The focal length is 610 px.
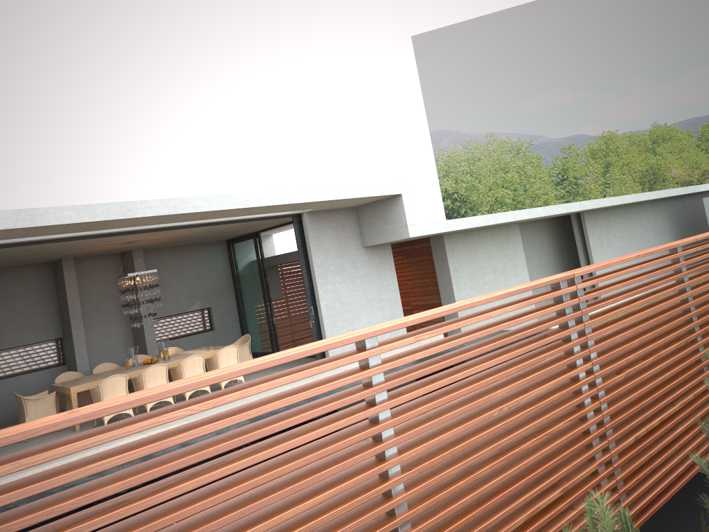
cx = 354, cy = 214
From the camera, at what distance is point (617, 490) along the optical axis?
4.04m

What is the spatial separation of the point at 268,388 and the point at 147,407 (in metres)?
9.35

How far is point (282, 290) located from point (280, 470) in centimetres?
1604

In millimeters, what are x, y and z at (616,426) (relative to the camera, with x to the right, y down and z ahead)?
(1825, 1474, 4260)

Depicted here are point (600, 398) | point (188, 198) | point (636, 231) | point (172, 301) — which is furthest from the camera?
point (636, 231)

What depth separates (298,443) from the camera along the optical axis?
2533 mm

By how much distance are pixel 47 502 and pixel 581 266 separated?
20.2m

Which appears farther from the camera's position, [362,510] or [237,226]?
[237,226]

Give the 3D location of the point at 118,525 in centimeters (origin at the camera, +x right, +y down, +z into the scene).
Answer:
(-83, 109, 215)

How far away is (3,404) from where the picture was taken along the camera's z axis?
12.9 m

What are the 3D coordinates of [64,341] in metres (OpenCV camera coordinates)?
(-6.54, 2.87, 13.80)

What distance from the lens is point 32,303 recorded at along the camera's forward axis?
44.6 ft

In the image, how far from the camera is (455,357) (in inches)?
128

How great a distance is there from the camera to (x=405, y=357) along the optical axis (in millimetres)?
3014

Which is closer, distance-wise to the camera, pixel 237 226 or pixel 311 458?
pixel 311 458

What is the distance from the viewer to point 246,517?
96.9 inches

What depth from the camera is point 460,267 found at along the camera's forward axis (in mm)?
15699

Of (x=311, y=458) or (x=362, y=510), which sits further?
(x=362, y=510)

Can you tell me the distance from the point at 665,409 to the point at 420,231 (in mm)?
8235

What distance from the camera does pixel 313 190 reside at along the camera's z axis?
11.2 m

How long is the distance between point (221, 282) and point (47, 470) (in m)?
14.8

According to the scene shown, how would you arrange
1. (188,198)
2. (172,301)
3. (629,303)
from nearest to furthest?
(629,303), (188,198), (172,301)

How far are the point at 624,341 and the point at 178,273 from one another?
43.0 ft
